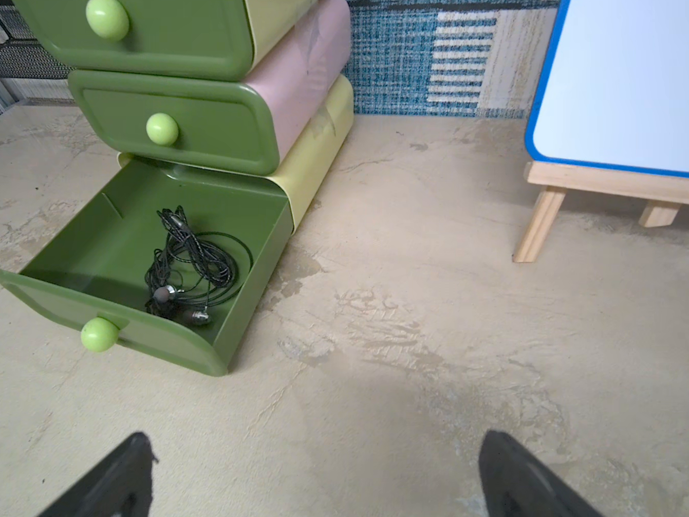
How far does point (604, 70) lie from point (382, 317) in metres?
0.223

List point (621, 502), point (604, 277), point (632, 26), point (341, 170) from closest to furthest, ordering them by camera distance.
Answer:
1. point (621, 502)
2. point (632, 26)
3. point (604, 277)
4. point (341, 170)

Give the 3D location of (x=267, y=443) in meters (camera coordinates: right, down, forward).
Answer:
(-0.054, 0.119, 0.235)

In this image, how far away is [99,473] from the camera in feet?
0.240

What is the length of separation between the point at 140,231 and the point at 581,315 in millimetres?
421

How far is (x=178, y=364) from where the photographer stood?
26.5 centimetres

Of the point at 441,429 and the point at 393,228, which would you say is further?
the point at 393,228

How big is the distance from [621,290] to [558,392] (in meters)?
0.112

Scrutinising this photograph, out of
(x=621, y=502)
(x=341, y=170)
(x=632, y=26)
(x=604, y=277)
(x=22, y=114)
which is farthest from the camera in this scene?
(x=22, y=114)

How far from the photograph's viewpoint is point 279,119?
261mm

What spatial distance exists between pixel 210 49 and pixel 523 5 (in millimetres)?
390

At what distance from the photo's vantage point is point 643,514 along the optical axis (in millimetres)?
210

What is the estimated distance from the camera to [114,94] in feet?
0.915

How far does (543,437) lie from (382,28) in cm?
45.8

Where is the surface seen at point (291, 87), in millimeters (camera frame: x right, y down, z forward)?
(-43, -126, 272)

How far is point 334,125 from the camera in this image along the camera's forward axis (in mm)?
382

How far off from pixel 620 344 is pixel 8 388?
0.480 metres

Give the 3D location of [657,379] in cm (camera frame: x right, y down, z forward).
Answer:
(21.4, 7.8, 25.7)

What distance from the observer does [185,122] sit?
274 millimetres

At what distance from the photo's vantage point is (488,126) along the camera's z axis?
464mm

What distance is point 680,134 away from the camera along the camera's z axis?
0.249 m

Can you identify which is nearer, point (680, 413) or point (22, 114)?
point (680, 413)

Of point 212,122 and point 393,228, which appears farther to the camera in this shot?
point 393,228
